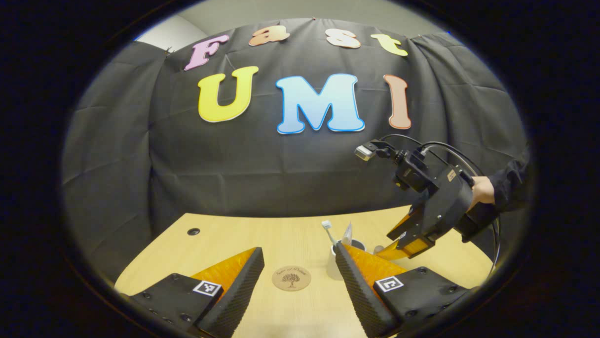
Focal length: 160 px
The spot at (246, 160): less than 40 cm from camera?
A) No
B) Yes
A

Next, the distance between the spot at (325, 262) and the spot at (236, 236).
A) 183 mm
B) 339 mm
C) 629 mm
B

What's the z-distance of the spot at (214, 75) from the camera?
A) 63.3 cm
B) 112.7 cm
A

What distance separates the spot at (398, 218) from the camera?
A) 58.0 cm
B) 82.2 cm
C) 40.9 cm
A

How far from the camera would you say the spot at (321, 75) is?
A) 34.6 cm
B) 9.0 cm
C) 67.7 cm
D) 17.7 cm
C

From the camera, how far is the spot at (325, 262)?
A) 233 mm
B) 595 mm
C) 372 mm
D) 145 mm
C

